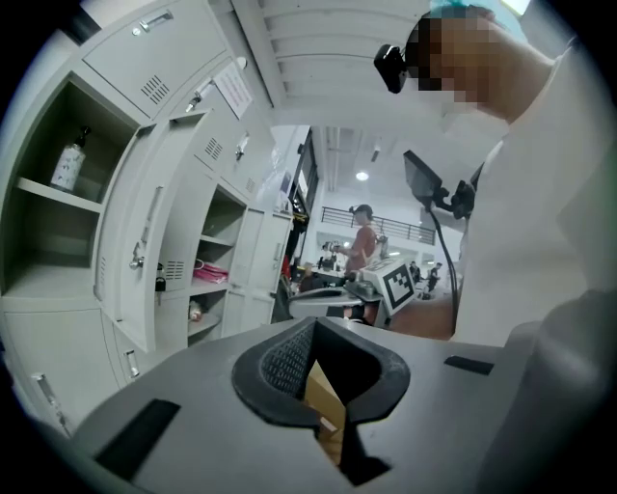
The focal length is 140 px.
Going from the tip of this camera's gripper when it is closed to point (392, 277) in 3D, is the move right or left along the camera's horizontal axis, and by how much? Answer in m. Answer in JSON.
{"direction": "right", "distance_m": 0.105}

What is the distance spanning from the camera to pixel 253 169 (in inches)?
27.30

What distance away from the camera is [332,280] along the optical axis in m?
1.66

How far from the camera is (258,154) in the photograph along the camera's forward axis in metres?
0.71

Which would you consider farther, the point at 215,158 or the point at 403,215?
the point at 403,215

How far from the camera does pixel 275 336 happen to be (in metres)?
0.07

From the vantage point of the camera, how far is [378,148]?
3954mm

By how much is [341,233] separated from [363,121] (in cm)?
530.4

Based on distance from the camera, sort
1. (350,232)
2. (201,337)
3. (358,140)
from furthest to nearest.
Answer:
1. (350,232)
2. (358,140)
3. (201,337)

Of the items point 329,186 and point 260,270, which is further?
point 329,186

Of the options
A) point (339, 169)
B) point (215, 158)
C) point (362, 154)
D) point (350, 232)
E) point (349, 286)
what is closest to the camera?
point (349, 286)

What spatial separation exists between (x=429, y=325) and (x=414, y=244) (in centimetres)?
713.6

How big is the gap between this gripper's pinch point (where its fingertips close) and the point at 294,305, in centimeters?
9.2

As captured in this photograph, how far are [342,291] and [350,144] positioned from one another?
5430mm

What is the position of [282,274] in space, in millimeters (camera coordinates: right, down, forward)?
(-272, 252, 1291)

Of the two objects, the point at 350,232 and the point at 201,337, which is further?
the point at 350,232

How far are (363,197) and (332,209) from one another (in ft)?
5.25

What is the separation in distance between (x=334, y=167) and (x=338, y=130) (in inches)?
66.09

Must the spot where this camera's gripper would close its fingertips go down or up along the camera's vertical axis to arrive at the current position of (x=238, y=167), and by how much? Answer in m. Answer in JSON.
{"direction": "up", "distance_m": 0.420}

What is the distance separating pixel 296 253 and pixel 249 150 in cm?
150.9

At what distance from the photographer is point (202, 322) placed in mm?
618

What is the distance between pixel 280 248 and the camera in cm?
78.0

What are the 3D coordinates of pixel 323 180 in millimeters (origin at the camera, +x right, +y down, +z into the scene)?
(455, -2885, 6074)

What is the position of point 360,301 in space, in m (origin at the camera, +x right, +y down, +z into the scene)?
(0.065, 0.076, 0.191)

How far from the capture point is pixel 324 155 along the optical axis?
15.426ft

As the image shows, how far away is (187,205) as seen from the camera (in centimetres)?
38.8

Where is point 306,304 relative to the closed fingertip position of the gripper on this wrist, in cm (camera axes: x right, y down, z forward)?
(-1.7, 2.5, 8.0)
